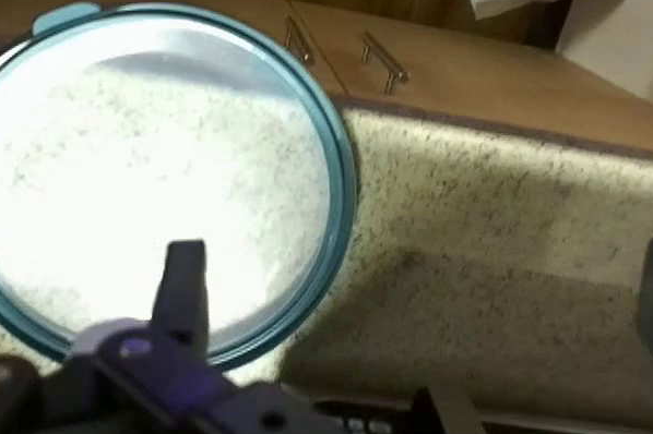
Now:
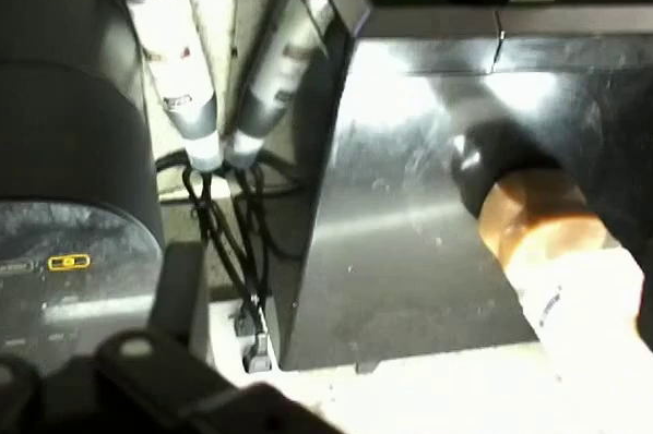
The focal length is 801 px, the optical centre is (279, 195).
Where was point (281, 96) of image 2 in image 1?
out of view
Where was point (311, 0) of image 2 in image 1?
out of view
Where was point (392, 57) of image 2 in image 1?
out of view
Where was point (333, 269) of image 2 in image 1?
out of view
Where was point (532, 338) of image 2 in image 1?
out of view
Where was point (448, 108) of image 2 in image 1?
out of view
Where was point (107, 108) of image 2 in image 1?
out of view
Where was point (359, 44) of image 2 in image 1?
out of view
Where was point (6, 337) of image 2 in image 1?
out of view
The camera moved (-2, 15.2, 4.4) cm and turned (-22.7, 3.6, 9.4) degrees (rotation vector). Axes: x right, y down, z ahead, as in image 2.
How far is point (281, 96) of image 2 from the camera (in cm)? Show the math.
Same point in image 1: out of view, so can't triangulate
Depth by eye ≈ 67.8 cm
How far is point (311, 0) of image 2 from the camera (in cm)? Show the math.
Same point in image 1: out of view, so can't triangulate
Depth by eye ≈ 48.9 cm
